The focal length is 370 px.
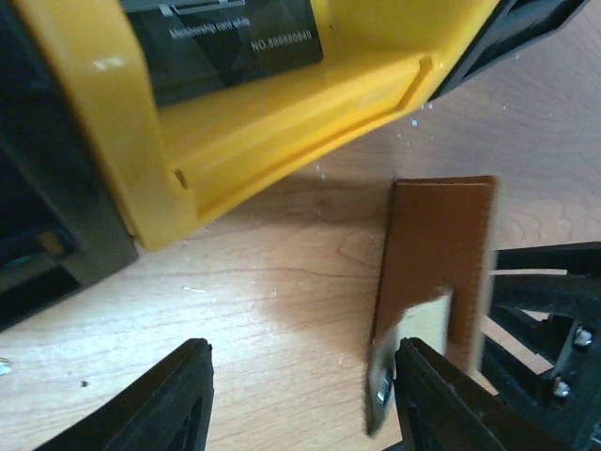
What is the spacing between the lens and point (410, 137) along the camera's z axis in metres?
0.193

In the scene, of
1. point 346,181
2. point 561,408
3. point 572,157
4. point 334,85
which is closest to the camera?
point 334,85

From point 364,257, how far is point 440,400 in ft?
0.400

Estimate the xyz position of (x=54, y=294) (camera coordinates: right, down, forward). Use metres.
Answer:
(-0.057, 0.016, 0.085)

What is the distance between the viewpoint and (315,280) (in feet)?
0.572

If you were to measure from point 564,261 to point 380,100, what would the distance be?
5.12 inches

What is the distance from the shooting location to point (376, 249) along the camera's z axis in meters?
0.193

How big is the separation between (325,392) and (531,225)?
21.2cm

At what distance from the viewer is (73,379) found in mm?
124

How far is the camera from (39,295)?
0.083m

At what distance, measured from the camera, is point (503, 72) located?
0.229 m

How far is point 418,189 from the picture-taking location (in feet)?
0.561

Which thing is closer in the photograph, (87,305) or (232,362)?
(87,305)

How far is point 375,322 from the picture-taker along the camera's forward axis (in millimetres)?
203

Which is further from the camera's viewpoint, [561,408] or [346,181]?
[346,181]

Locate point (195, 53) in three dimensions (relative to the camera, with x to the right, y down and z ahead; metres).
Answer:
(-0.033, -0.057, 0.119)

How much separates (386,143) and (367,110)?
0.207 ft

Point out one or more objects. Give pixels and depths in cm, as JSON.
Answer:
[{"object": "tray", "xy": [282, 141], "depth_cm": 10.4}, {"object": "dark card", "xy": [235, 47], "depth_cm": 12.7}]
